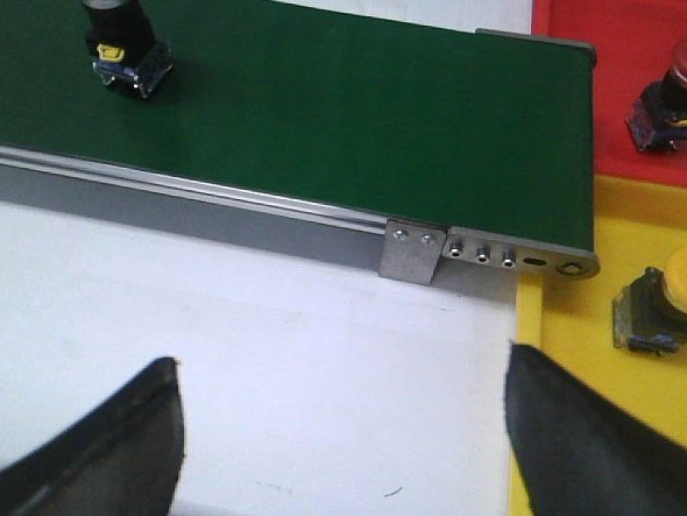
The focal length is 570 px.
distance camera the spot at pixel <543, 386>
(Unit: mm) 97 mm
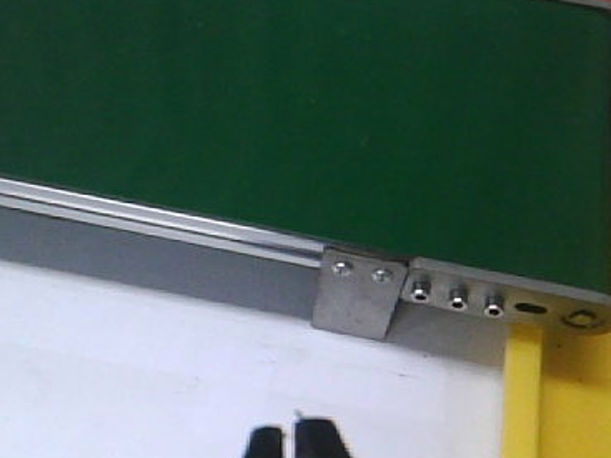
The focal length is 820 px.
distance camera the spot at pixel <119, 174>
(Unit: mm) 324 mm
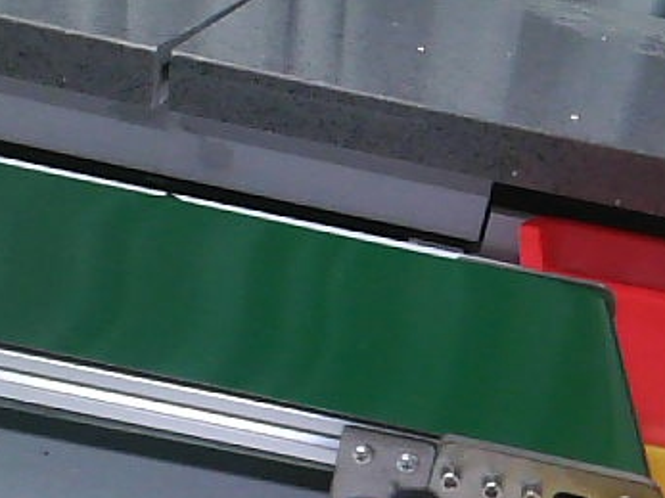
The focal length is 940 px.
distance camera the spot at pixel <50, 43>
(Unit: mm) 623 mm
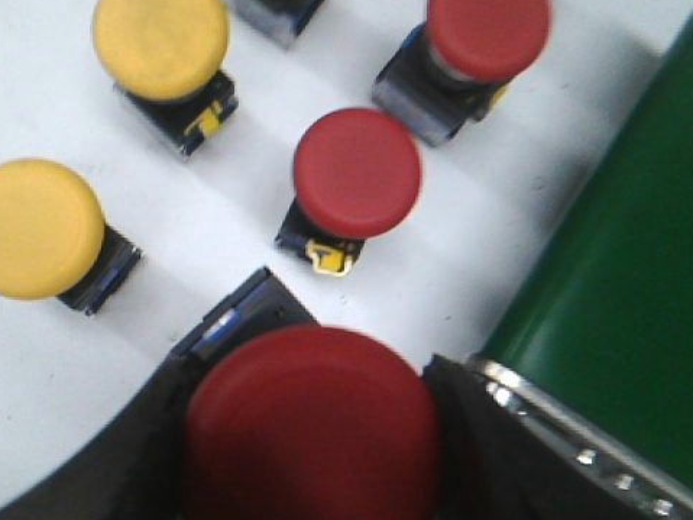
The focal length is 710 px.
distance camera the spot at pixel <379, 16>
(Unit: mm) 286 mm
